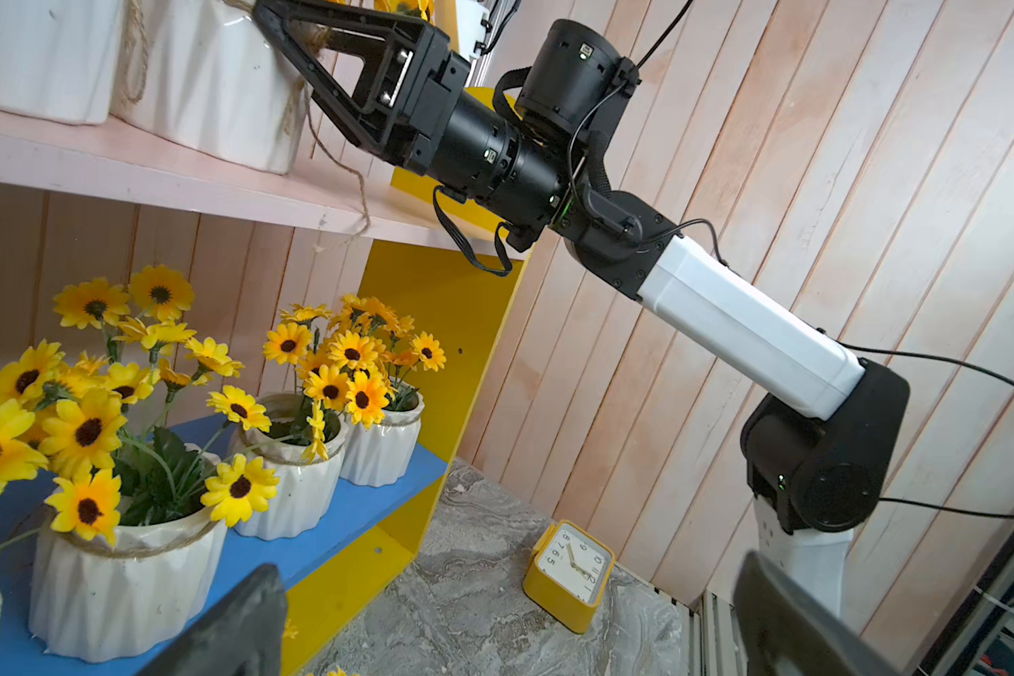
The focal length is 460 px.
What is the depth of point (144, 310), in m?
0.33
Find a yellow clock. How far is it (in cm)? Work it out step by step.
Pixel: (569, 569)
Opposite edges: (532, 552), (602, 596)
Apparent size = √((602 - 532)² + (596 - 552)²) = 83 px
Real size ≈ 10.6 cm
Depth = focal length · real size / apparent size = 460 · 10.6 / 83 = 58.7 cm
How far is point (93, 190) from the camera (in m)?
0.14
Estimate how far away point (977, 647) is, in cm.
61.3
